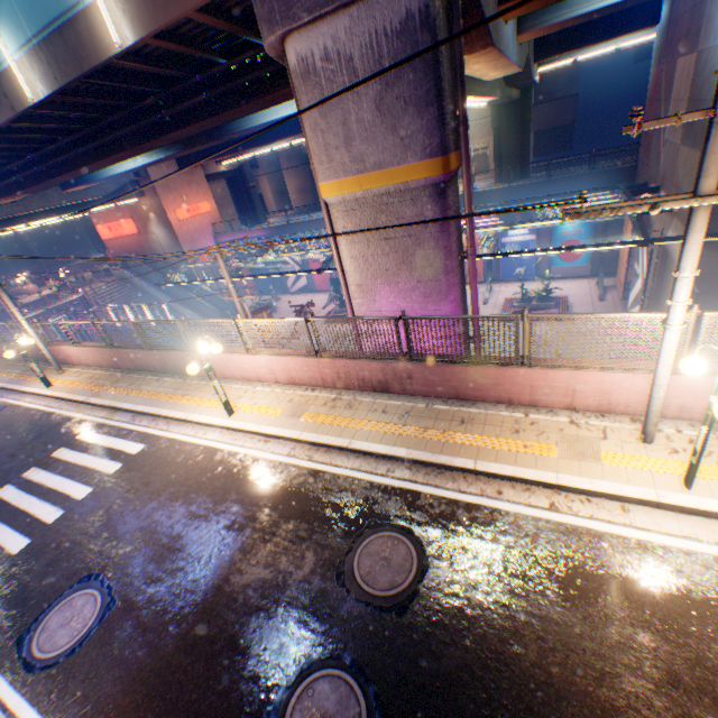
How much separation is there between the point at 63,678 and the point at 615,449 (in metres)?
9.72

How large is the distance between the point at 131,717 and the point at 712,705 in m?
6.97

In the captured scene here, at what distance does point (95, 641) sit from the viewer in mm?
5797

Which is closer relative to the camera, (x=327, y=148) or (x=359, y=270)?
(x=327, y=148)

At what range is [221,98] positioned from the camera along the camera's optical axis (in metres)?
13.0

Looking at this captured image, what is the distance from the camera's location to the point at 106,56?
401 inches

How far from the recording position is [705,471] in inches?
227

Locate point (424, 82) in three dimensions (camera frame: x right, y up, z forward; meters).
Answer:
(1.26, 5.30, 6.89)

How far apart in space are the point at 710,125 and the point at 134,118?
61.7ft

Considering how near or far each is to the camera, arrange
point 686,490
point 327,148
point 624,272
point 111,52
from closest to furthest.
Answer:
1. point 686,490
2. point 327,148
3. point 111,52
4. point 624,272

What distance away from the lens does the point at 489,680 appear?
4355 mm

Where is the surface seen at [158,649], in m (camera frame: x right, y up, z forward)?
(-3.06, -4.43, 5.49)

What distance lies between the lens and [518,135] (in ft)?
102

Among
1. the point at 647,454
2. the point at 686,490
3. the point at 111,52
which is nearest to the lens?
the point at 686,490

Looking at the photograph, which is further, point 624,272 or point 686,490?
point 624,272

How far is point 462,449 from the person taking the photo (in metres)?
7.29

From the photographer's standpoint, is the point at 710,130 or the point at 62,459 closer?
the point at 710,130

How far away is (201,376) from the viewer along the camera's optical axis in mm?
12703

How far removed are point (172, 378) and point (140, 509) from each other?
19.9 feet

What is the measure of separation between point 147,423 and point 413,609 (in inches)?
382

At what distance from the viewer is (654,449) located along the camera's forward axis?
6.33 m

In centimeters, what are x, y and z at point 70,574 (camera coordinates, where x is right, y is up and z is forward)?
(-564, -422, 701)

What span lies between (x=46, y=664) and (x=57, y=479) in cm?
548
